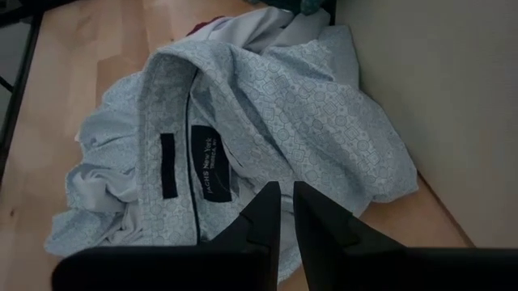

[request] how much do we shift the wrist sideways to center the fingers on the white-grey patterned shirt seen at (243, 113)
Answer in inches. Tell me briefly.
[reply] Close to 0.9 in to the left.
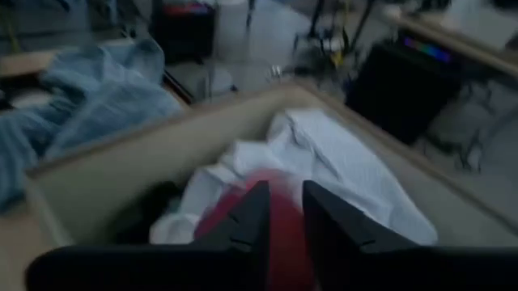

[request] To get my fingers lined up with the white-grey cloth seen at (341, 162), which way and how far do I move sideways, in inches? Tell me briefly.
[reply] 2.7 in to the right, roughly.
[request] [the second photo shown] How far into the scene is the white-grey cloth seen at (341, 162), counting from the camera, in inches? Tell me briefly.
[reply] It's about 10.4 in away.
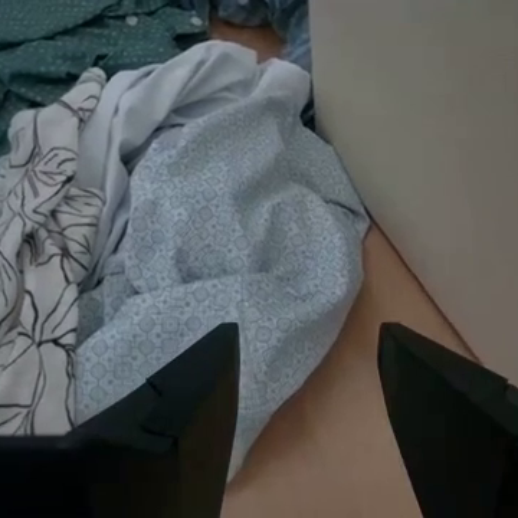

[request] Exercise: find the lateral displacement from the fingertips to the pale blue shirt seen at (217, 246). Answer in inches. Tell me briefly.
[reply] Best guess: 1.3 in to the left.
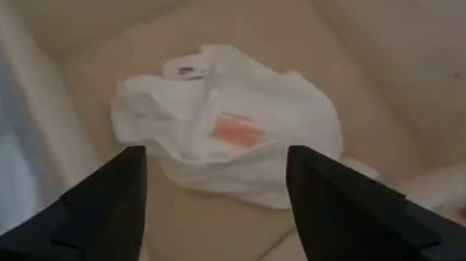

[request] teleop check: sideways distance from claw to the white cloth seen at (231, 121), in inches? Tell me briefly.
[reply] Looks like 1.4 in to the right.
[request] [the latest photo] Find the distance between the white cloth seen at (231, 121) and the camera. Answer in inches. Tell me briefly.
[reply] Approximately 14.3 in.
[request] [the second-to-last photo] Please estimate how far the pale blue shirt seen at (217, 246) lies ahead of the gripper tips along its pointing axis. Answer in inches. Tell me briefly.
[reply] Approx. 5.1 in.
